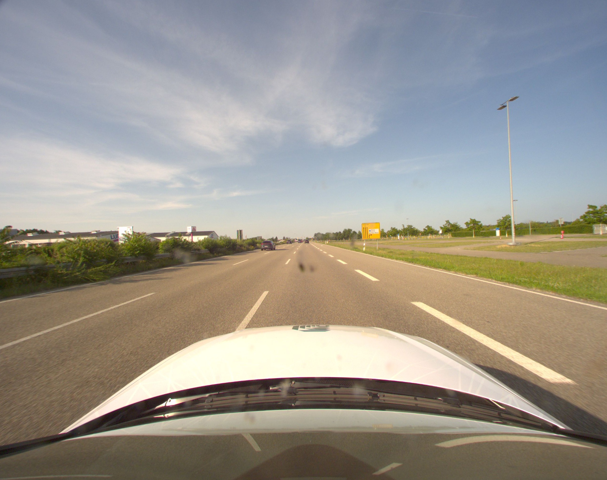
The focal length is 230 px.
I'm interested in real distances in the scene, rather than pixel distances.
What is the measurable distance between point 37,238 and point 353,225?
8098cm

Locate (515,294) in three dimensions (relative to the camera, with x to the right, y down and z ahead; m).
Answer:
(5.55, 1.47, 6.07)

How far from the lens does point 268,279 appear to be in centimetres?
897

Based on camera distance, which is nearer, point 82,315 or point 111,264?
point 82,315

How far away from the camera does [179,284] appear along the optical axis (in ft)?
27.3

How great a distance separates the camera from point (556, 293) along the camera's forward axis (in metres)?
6.00

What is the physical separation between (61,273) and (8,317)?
518 centimetres

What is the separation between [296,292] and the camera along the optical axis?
6704mm

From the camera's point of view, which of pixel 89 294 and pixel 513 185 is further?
pixel 513 185

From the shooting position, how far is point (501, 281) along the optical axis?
7.65 metres

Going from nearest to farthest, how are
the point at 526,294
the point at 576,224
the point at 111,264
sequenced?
1. the point at 526,294
2. the point at 111,264
3. the point at 576,224

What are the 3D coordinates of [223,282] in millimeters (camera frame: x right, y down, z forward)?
(-3168, 1638, 8547)

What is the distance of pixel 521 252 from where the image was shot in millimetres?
24396

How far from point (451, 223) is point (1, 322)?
3590 inches

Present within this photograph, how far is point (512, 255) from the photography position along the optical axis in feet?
72.1

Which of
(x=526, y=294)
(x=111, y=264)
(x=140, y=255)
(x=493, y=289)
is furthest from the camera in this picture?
(x=140, y=255)

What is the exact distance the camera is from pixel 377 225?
31.0m

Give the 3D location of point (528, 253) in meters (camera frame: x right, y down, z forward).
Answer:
(21.69, 1.49, 22.35)

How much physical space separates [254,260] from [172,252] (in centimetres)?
601

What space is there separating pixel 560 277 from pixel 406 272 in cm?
489

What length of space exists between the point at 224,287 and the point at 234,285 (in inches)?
16.1

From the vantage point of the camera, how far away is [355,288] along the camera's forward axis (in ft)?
23.2
